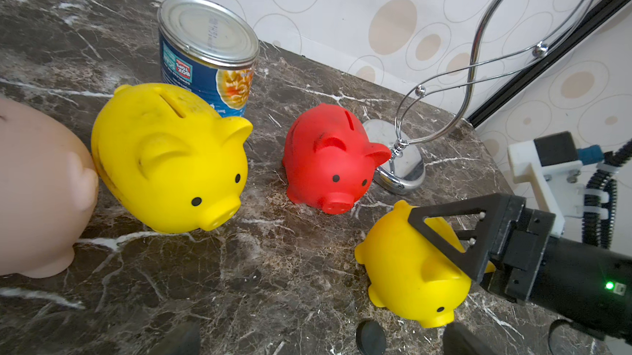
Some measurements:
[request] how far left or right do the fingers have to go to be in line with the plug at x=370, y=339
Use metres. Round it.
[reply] Just about 0.05 m right.
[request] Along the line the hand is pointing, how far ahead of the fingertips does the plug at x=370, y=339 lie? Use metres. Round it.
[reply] Roughly 0.10 m ahead of the tips.
